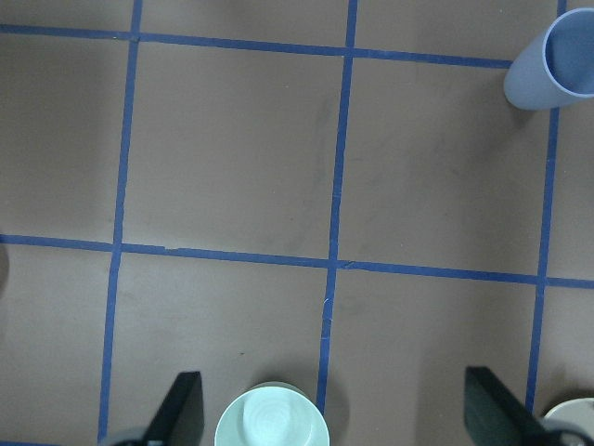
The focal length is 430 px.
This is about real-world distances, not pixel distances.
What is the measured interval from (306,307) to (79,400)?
280 millimetres

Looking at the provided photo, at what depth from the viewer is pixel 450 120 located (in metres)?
0.48

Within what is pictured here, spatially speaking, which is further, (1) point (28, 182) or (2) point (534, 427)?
(1) point (28, 182)

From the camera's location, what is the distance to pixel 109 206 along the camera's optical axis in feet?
1.59

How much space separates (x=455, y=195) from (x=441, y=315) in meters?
0.14

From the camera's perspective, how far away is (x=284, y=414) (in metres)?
0.49

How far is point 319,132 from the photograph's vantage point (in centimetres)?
48.3

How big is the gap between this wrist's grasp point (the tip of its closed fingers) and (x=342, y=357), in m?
0.34

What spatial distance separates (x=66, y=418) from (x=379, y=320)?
1.225 ft

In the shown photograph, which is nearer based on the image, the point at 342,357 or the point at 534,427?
the point at 534,427

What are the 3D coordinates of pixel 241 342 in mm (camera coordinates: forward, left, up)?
(488, 64, -134)

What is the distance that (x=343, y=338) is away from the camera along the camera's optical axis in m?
0.49

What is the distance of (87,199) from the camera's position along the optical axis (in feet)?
1.59

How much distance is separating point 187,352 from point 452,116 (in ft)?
1.31

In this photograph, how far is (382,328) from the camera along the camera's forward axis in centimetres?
48.9

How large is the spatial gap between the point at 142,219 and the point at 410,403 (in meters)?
0.37

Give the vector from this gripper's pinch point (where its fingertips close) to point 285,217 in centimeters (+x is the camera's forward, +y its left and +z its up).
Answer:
(32.5, 2.7, 6.5)

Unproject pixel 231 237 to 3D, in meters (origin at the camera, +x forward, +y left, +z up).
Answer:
(0.486, 0.075, -0.015)

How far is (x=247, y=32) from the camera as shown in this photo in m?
0.48

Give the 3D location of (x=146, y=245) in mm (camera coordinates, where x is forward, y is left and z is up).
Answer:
(486, 171, -24)

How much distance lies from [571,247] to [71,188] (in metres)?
0.57

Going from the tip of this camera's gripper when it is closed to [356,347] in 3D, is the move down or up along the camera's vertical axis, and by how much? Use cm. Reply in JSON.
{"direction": "down", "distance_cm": 8.1}

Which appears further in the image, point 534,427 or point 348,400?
point 348,400

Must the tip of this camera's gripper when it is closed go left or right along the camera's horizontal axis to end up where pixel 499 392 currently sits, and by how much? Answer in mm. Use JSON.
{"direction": "right", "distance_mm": 47}

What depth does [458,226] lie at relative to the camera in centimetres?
48.6
